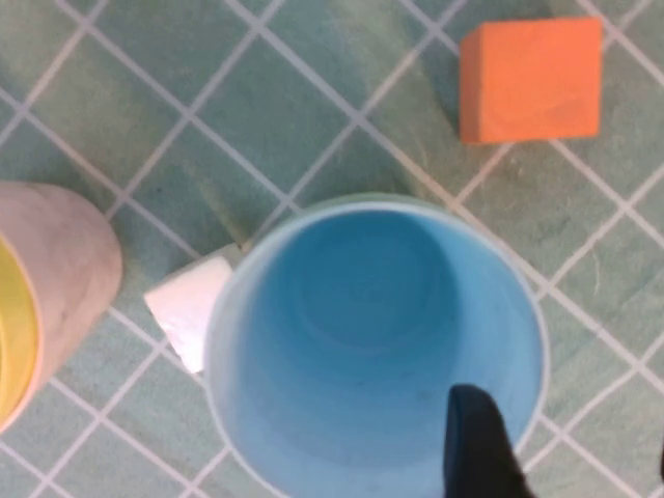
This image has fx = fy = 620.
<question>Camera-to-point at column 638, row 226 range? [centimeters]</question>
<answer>The scene depth at the point at column 638, row 226 is 25.8 cm.</answer>
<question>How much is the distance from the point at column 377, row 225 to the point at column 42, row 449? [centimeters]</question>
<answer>The direct distance between the point at column 377, row 225 and the point at column 42, row 449 works out to 17.9 cm.</answer>
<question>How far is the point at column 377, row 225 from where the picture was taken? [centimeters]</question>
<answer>The camera's distance to the point at column 377, row 225 comes out to 23.8 cm.</answer>
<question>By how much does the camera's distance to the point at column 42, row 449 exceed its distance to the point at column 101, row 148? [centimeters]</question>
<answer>From the viewpoint, the point at column 42, row 449 is farther than the point at column 101, row 148 by approximately 4.2 cm.</answer>
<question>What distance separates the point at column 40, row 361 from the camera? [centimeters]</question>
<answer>The camera sees the point at column 40, row 361 at a depth of 16.3 cm.</answer>
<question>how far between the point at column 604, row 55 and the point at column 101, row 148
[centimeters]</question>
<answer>The straight-line distance between the point at column 604, row 55 and the point at column 101, row 148 is 19.6 cm.</answer>
